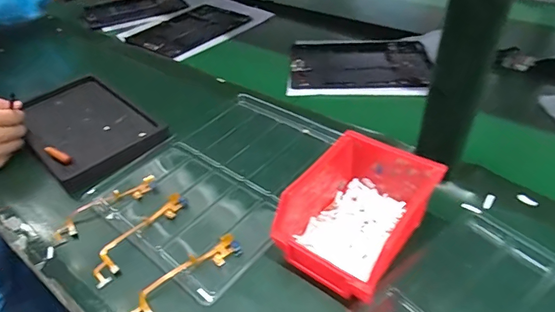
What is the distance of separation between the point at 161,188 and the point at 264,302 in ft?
0.655

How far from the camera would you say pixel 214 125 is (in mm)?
578

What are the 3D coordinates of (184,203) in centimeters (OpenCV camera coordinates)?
(-10.7, 5.5, 45.7)

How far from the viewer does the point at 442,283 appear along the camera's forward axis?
37.1cm

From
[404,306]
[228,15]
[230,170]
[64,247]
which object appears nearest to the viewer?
[404,306]

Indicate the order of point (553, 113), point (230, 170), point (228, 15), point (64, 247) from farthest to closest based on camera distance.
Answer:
point (228, 15) > point (553, 113) > point (230, 170) > point (64, 247)

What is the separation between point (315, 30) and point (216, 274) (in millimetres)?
783

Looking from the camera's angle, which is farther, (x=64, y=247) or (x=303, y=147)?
(x=303, y=147)

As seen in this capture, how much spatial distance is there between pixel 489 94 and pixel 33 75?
1.054 meters

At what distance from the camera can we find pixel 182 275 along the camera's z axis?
1.251 ft

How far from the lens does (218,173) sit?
49.4cm

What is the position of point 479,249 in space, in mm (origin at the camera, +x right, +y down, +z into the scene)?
(196, 91, 400)

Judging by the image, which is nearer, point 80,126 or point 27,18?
point 80,126

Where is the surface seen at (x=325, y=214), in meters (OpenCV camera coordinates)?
(0.050, 0.062, 0.427)

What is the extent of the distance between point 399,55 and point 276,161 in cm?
38.4

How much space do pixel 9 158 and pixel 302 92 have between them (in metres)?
0.441

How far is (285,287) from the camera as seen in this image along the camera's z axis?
37.8 centimetres

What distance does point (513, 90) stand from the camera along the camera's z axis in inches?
28.40

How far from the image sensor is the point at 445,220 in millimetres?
424

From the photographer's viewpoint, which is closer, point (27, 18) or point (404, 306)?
point (404, 306)

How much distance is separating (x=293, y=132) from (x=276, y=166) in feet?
0.237

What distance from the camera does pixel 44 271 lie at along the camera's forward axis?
0.408 m

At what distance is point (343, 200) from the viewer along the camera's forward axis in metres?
0.451
